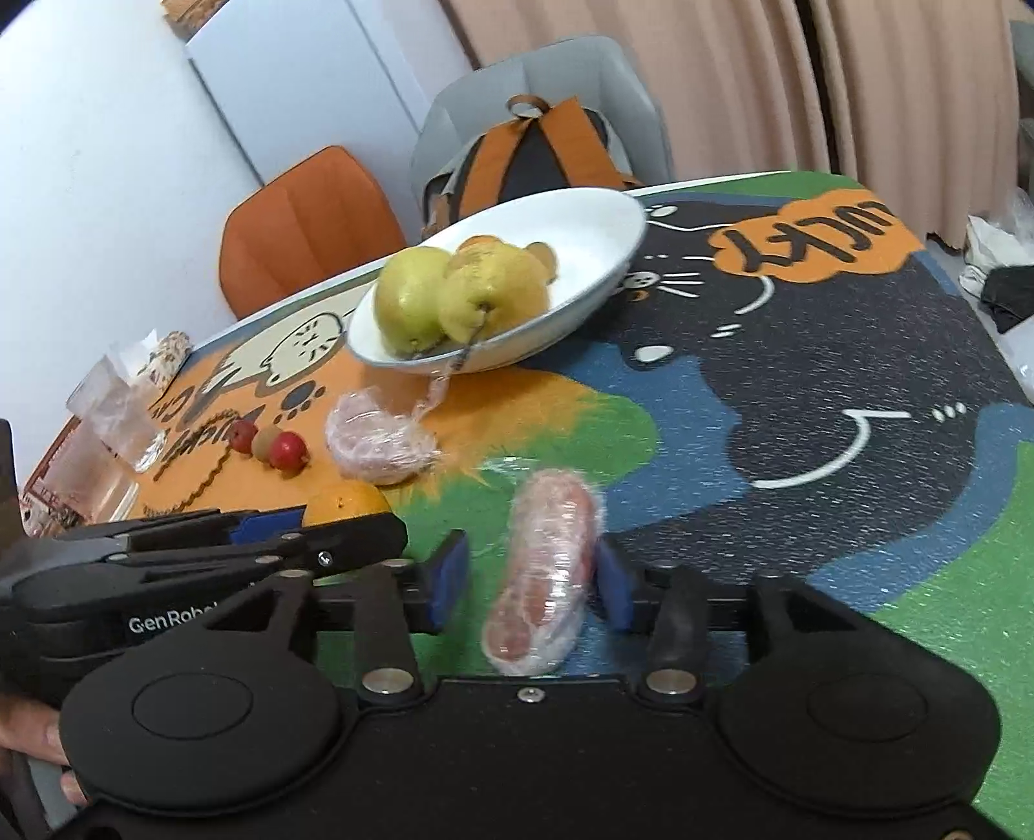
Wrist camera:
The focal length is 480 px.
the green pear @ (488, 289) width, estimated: 57 mm
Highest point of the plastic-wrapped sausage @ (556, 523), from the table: 41 mm
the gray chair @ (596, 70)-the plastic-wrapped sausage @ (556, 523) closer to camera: The plastic-wrapped sausage
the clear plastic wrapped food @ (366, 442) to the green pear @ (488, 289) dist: 98 mm
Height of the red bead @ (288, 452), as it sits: 22 mm
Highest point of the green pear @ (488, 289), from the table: 69 mm
